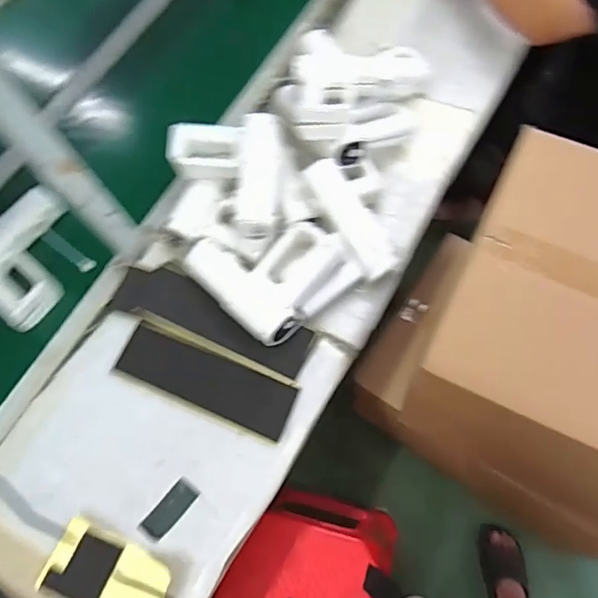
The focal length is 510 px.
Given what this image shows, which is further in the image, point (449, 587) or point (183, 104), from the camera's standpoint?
point (449, 587)

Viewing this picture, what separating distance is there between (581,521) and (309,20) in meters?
1.413

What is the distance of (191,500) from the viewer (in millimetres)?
792

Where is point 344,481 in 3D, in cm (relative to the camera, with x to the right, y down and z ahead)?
(14.1, 55.8, 156.4)

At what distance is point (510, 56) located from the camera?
100.2cm

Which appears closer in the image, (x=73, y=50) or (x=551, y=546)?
(x=551, y=546)

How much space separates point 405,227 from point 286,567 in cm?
67.7

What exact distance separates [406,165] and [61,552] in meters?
0.848

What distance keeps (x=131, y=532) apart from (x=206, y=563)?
12.3 cm

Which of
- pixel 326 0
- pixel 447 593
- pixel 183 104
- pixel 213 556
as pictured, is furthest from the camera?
pixel 447 593

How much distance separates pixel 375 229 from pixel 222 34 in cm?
74.9

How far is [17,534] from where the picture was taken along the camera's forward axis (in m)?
0.822

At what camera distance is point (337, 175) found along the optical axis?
33.54 inches

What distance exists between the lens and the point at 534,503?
1.418 metres

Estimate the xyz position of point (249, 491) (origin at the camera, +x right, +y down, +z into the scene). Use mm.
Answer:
(-74, 295, 789)

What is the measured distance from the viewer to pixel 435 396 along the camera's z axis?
1568 mm

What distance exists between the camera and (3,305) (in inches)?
36.76

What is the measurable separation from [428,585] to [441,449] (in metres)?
0.393

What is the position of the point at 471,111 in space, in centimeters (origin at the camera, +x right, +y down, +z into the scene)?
(33.5, -36.3, 98.1)

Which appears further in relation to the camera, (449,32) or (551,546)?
(551,546)

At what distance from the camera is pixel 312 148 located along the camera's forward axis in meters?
0.890

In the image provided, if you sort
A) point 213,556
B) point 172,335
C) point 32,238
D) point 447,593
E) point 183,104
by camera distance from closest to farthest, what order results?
point 213,556
point 172,335
point 32,238
point 183,104
point 447,593

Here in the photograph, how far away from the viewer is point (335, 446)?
62.37 inches
